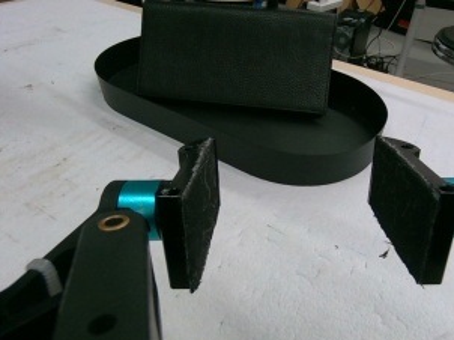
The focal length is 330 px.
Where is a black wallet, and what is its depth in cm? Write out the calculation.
Pixel: (230, 54)
Endpoints: (142, 45), (329, 64)
Size in pixels = sqrt((329 - 142)**2 + (64 - 45)**2) = 188 px
Actual size ~ 18.0 cm
Distance = focal length * actual size / size in pixels = 330 * 18.0 / 188 = 31.6 cm
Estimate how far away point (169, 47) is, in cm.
31.2
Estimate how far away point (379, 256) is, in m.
0.203
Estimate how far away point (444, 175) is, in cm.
26.6
